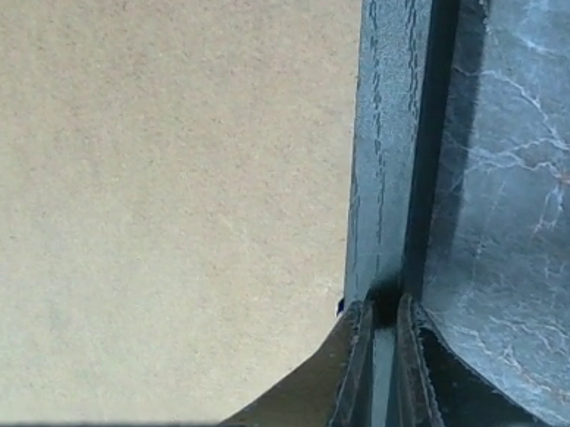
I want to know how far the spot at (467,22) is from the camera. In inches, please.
Its depth is about 5.0 inches.
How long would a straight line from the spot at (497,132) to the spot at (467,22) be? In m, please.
Around 0.024 metres, point to point.
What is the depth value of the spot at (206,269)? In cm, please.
About 19.6 centimetres from the camera.
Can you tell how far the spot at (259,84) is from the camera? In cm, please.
The depth is 16.0 centimetres.
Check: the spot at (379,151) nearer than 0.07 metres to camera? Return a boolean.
false
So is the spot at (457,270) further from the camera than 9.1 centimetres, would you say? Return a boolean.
true
